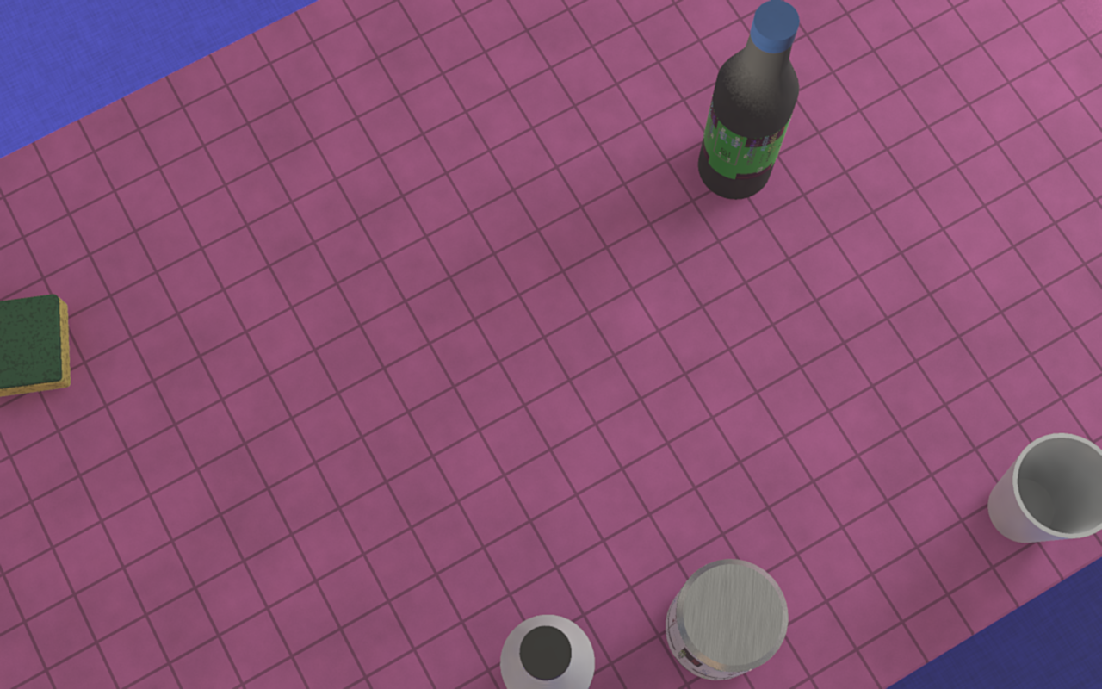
Operator: Less than 72 inches between the lens and the can located at x=727, y=619? Write 1 for yes and 0 for no.
Robot: 1
Operator: Looking at this photo, would you say the surface at x=20, y=375 is nearer to the camera than the bottle located at x=547, y=655? Write 1 for yes and 0 for no.
Robot: 0
Operator: In three-dimensional space, how far apart are the cup located at x=1050, y=491 and the bottle located at x=547, y=655?
Robot: Roughly 18.0 inches.
Operator: Report the depth value at the cup located at x=1050, y=491.
Robot: Roughly 40.5 inches.
Operator: I need the actual distance from the can located at x=727, y=619 to the surface at x=20, y=375, not the on-screen one.
Robot: Roughly 22.1 inches.
